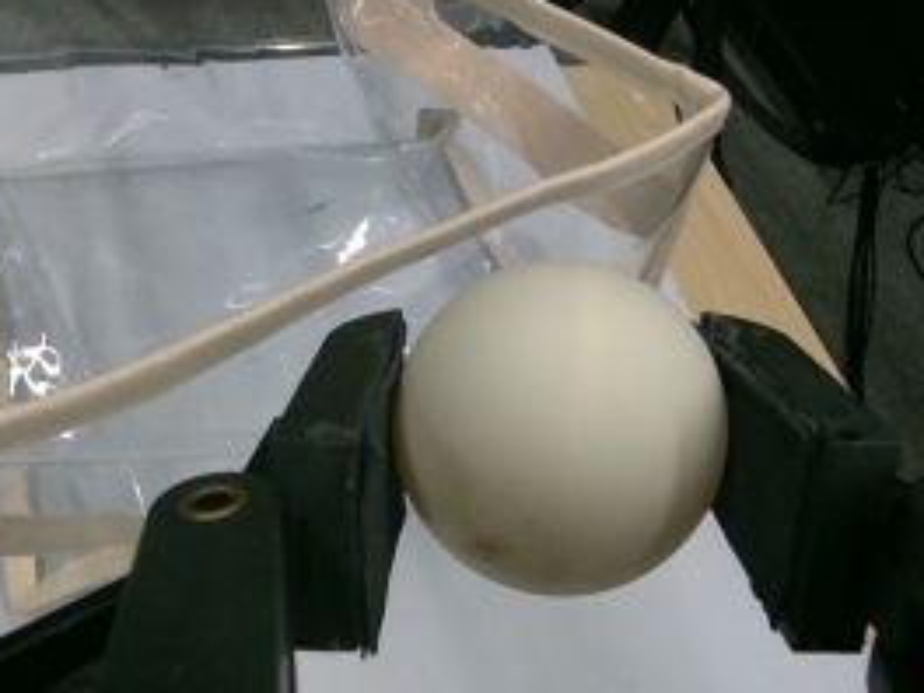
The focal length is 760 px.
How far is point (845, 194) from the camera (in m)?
1.481
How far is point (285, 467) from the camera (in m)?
0.071
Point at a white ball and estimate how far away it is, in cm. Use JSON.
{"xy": [558, 425], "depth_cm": 7.9}
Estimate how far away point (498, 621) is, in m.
0.319
